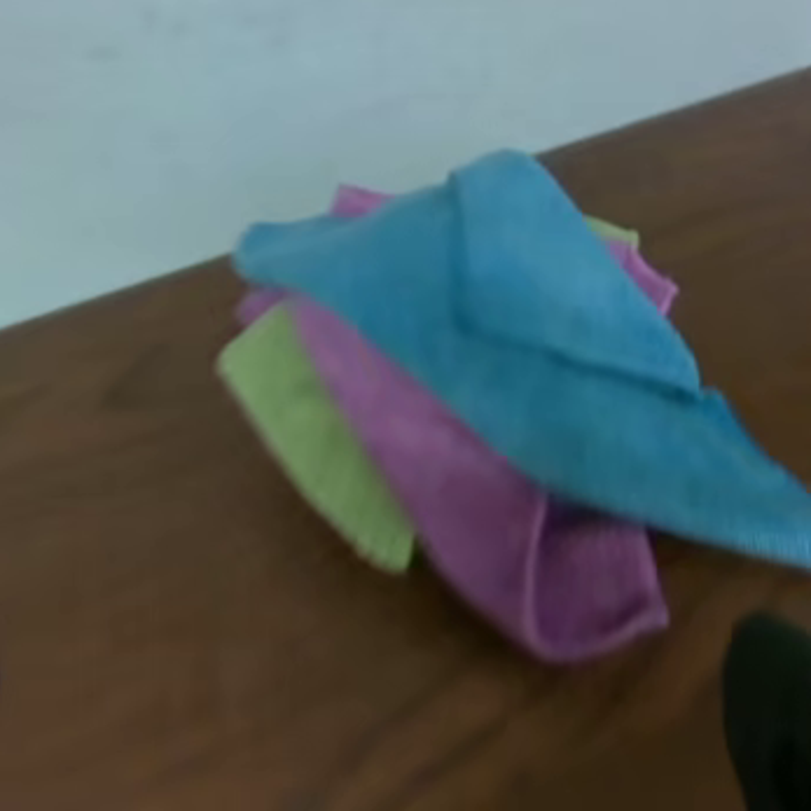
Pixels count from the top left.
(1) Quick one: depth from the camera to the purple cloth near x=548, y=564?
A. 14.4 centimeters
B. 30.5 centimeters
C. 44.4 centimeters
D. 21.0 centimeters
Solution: B
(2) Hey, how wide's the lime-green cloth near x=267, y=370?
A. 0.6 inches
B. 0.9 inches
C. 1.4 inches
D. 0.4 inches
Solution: C
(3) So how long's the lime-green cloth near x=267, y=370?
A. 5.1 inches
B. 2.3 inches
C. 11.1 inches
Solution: A
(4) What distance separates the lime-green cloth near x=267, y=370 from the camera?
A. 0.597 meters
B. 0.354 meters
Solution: B
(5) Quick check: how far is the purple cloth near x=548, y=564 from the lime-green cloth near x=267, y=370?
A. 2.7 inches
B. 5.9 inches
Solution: B
